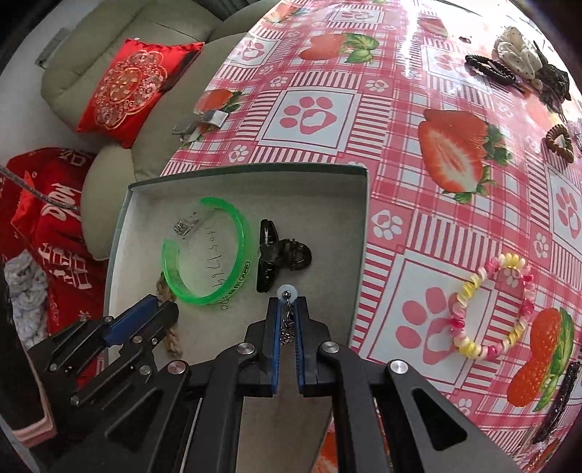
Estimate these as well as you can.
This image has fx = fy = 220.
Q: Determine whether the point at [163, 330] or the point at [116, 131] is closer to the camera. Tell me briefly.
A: Going with the point at [163, 330].
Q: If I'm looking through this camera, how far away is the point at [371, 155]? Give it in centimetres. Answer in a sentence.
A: It's 13.6 cm away.
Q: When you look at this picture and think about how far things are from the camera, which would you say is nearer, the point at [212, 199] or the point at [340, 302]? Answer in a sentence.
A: That's the point at [340, 302].
